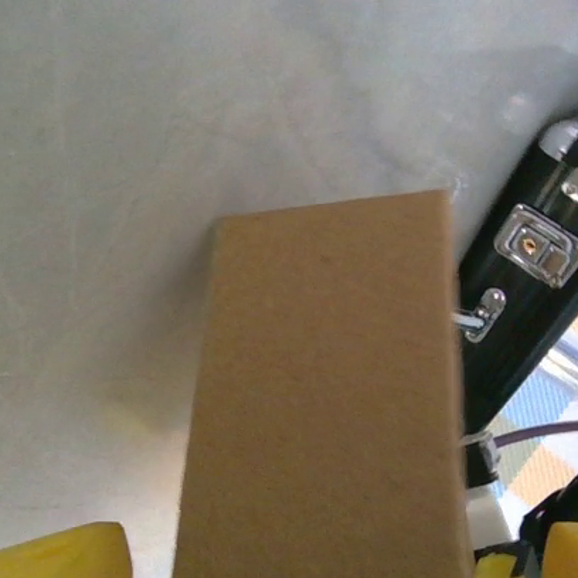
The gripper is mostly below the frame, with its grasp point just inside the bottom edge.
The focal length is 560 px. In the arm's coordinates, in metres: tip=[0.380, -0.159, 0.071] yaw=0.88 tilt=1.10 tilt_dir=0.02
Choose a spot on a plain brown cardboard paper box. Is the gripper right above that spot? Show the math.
Plain brown cardboard paper box: pixel (322, 565)
Where the gripper would land: (117, 373)
Error right in the picture ~ -0.003 m
Error up in the picture ~ 0.025 m (measured parallel to the ground, though from here the point appears below the landing spot)
Picture right, in the arm's axes = (cos(yaw), sin(yaw)) = (cos(0.88), sin(0.88)) = (0.637, 0.771)
Picture up, in the arm's axes = (-sin(yaw), cos(yaw)) = (-0.771, 0.637)
Move = error right * picture right + error up * picture up = -0.003 * (0.637, 0.771) + 0.025 * (-0.771, 0.637) = (-0.021, 0.014) m
Target = tip + move = (0.380, -0.159) + (-0.021, 0.014) = (0.359, -0.145) m
Distance to move = sqrt((-0.021)**2 + 0.014**2) = 0.025 m
Lined up (within 0.02 m)? 0.025 >= 0.02, so no
